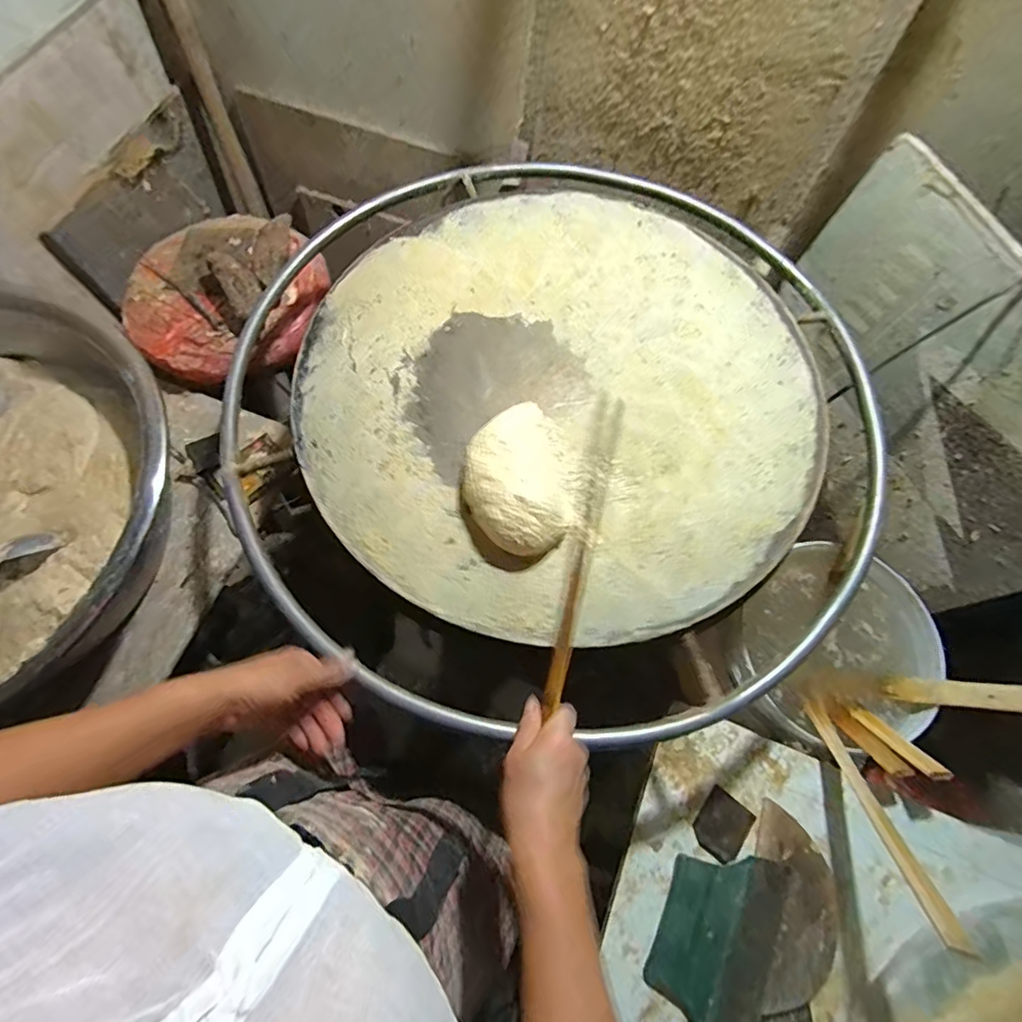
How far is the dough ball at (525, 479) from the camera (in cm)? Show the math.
Endpoints: (524, 402), (524, 558)
Actual size ≈ 16.8 cm
Size in the image = 558 - 402 = 156 px
Focal length ≈ 520 px
Depth = focal length × actual size / size in the image = 520 × 16.8 / 156 = 56.0 cm
